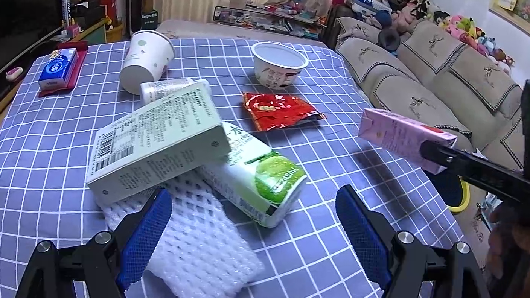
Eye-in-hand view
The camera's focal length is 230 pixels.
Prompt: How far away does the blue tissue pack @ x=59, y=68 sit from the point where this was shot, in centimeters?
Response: 26.0 cm.

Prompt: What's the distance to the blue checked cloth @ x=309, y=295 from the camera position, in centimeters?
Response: 14.7 cm.

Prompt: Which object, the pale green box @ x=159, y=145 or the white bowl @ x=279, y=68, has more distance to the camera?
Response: The white bowl.

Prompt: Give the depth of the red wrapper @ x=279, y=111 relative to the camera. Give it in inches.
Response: 11.7 in.

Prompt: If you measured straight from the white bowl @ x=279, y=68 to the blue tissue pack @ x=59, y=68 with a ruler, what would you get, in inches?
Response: 13.6 in.

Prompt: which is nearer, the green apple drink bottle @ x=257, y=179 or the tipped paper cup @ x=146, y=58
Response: The green apple drink bottle.

